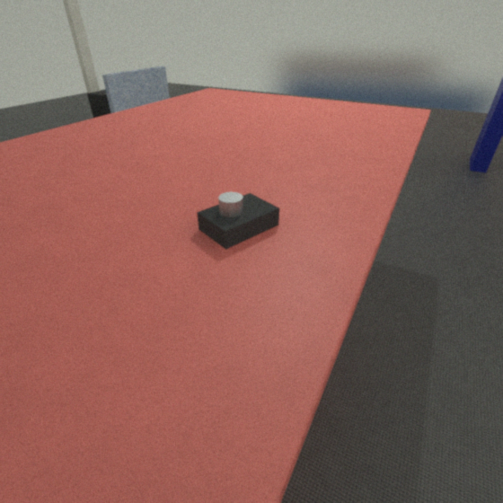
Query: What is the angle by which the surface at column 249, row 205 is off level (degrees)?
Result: 0
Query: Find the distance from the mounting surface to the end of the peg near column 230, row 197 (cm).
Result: 2.2
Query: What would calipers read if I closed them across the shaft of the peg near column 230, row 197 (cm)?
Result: 3.2
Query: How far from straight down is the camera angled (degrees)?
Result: 54
